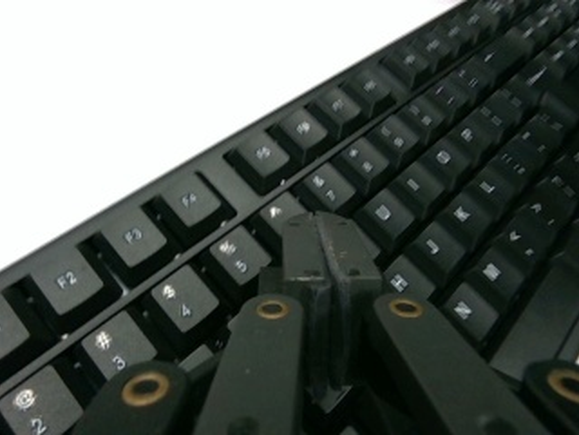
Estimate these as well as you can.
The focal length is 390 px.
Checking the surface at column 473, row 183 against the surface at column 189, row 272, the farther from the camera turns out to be the surface at column 473, row 183.
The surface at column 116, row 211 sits 11 cm from the camera.
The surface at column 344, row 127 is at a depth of 14 cm.
